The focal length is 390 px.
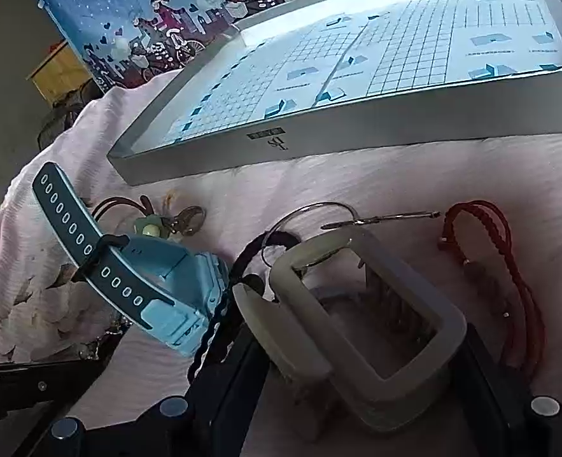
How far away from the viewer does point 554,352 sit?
0.284 feet

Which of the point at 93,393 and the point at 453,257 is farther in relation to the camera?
the point at 93,393

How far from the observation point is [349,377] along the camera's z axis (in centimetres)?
8.7

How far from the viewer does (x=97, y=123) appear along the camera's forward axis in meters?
0.489

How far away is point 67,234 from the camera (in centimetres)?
14.5

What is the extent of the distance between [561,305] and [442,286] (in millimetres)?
42

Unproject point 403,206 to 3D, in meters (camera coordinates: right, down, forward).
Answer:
(0.051, -0.009, 0.157)

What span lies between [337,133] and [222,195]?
0.284ft

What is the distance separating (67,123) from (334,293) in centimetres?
145.6

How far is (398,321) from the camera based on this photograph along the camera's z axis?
0.108m

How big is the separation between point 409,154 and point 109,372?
18.7 cm

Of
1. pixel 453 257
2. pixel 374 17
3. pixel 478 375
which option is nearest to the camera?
pixel 478 375

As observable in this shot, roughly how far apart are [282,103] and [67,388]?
232 mm

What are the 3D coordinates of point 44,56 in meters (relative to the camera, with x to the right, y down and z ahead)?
(-1.093, -0.740, 1.390)

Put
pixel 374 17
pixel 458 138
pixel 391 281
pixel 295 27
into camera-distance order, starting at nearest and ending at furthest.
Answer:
pixel 391 281, pixel 458 138, pixel 374 17, pixel 295 27

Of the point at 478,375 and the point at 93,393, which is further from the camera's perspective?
the point at 93,393

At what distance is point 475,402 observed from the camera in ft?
0.244

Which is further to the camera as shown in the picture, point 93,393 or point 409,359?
point 93,393

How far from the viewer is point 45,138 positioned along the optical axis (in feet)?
4.351

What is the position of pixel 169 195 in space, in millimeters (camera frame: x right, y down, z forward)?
(-82, -23, 278)

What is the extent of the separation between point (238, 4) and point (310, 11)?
0.657 metres

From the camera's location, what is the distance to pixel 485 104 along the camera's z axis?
0.461 feet

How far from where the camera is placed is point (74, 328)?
231mm
